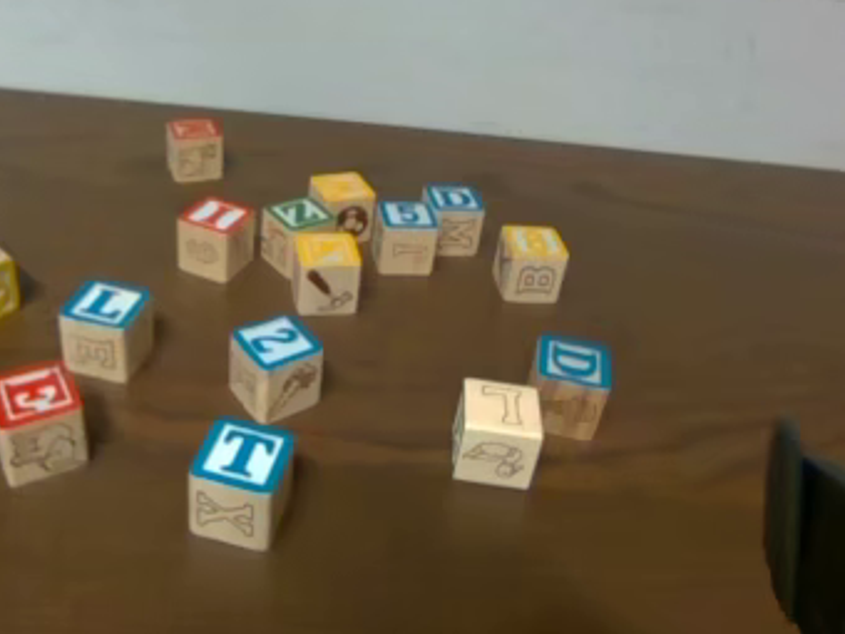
Would the red-lettered block at (33, 399) have to move leftward in the image to sit directly above or below the cube at (239, 483)?
=> no
If the red-lettered block at (33, 399) is struck on the side facing toward the cube at (239, 483), which way does it get knocked from the camera's view, right or left?
=> left
